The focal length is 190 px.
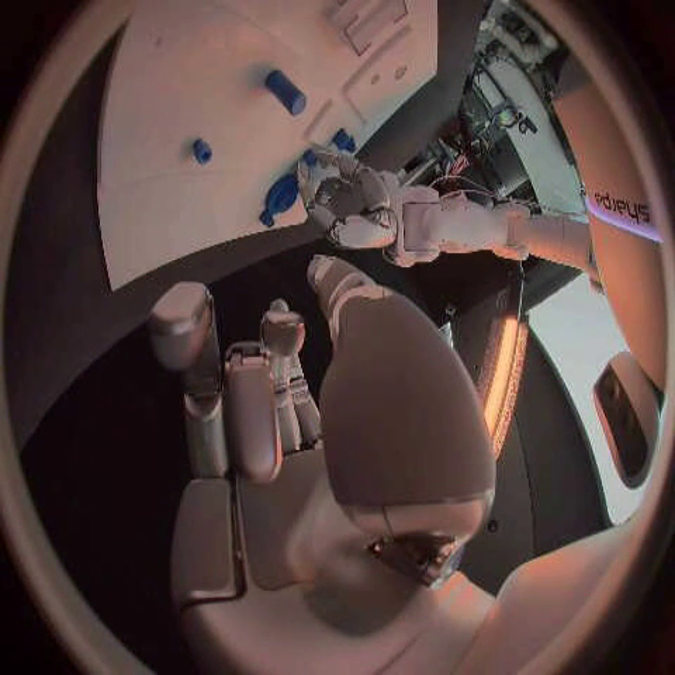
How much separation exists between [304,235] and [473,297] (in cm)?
317.0

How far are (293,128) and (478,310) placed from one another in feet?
11.00

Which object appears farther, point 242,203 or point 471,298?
point 471,298

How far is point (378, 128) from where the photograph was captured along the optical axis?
0.27 meters

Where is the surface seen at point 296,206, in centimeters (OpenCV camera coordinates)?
(-7.2, -20.9, 33.8)

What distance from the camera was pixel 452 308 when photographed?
2.63m

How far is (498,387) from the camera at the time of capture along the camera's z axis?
0.45 metres

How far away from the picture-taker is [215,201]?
0.570ft

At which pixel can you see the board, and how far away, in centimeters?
(183, 211), 14.4 centimeters

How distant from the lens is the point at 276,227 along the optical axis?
0.35m

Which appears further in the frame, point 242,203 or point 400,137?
point 400,137

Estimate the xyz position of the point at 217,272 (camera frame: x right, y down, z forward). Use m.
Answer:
(-0.212, -0.096, 0.303)

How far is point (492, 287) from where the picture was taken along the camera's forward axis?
247.7cm

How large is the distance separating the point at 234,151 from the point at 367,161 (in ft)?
1.14

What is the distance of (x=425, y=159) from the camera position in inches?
49.32

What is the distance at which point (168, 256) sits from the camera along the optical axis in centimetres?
16.9

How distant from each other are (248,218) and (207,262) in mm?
86

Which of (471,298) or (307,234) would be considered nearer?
(307,234)
